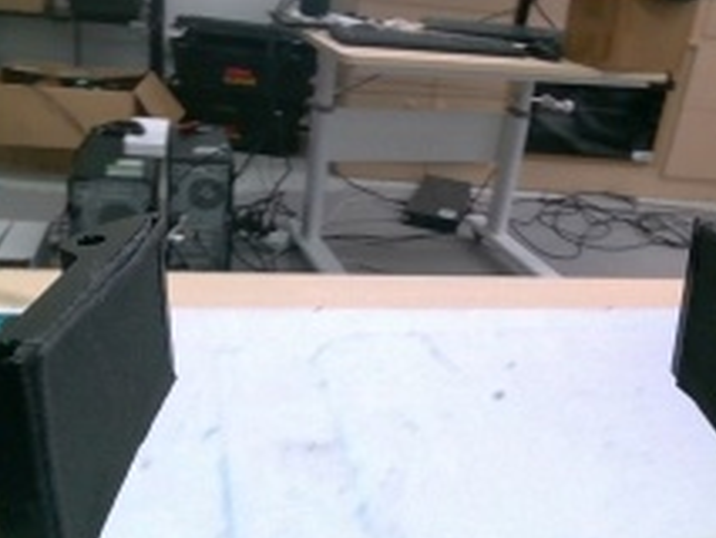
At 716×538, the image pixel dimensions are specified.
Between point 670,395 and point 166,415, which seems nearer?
point 166,415

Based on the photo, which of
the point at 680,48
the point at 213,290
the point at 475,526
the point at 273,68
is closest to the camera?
the point at 475,526

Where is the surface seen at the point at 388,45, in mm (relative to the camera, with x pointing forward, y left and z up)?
(1561, -65, 486)

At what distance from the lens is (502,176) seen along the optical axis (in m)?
2.14

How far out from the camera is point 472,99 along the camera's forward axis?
264.8 cm

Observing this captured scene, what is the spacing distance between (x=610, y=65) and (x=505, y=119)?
1.625 ft

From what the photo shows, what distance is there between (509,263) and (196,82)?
56.02 inches

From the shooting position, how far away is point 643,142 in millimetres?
2947

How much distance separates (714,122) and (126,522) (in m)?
3.11

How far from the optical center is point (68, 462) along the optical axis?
0.241 ft

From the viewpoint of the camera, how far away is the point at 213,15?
9.806 feet

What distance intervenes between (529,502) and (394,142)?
177.4 centimetres

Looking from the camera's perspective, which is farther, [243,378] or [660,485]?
[243,378]

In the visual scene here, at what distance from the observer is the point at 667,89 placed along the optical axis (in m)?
2.85

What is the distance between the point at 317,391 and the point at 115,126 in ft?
4.90

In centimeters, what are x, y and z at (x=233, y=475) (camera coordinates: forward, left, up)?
(31.0, 5.2, -8.6)

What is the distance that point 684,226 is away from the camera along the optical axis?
274.1 centimetres

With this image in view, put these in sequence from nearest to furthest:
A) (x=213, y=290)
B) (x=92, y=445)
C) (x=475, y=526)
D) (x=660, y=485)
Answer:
(x=92, y=445) < (x=475, y=526) < (x=660, y=485) < (x=213, y=290)

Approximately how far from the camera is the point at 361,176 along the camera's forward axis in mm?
2797

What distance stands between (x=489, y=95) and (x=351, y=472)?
2.48 metres

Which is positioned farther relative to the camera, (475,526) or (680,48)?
(680,48)

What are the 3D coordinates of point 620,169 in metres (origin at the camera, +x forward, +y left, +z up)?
(2.954, -1.066, 0.406)

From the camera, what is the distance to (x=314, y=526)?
0.29 metres
